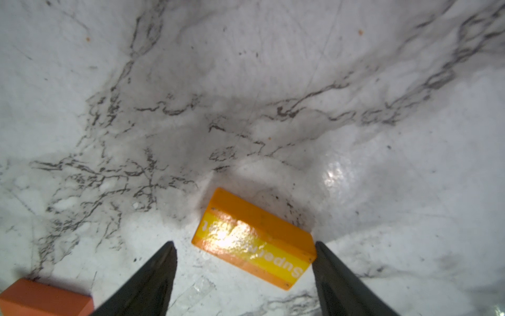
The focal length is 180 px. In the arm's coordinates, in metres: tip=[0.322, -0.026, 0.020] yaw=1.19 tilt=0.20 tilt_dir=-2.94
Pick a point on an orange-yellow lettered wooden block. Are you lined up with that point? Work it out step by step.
Orange-yellow lettered wooden block: at (246, 236)
Going straight down, the gripper lands at: (243, 252)
Offset right in the picture ≈ 0.002 m
Offset up in the picture ≈ 0.014 m
Picture right, in the arm's axes = (cos(yaw), sin(yaw)) = (cos(1.19), sin(1.19)) = (0.372, 0.928)
Picture up, in the arm's axes = (-sin(yaw), cos(yaw)) = (-0.928, 0.372)
Move = offset right * picture right + offset up * picture up = 0.002 * (0.372, 0.928) + 0.014 * (-0.928, 0.372) = (-0.012, 0.007) m
New position = tip + move = (0.322, -0.026) + (-0.012, 0.007) = (0.310, -0.019) m
Distance to move = sqrt((-0.012)^2 + 0.007^2) = 0.014 m
Lined up (within 0.02 m)? 0.014 < 0.02, so yes
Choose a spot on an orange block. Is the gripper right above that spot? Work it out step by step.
Orange block: at (39, 299)
Going straight down, the gripper lands at: (243, 252)
Offset right in the picture ≈ -0.150 m
Offset up in the picture ≈ -0.059 m
Picture right, in the arm's axes = (cos(yaw), sin(yaw)) = (cos(1.19), sin(1.19)) = (0.372, 0.928)
Picture up, in the arm's axes = (-sin(yaw), cos(yaw)) = (-0.928, 0.372)
Move = offset right * picture right + offset up * picture up = -0.150 * (0.372, 0.928) + (-0.059) * (-0.928, 0.372) = (-0.001, -0.161) m
New position = tip + move = (0.322, -0.026) + (-0.001, -0.161) = (0.321, -0.187) m
Distance to move = sqrt((-0.001)^2 + (-0.161)^2) = 0.161 m
Lined up (within 0.02 m)? 0.161 >= 0.02, so no
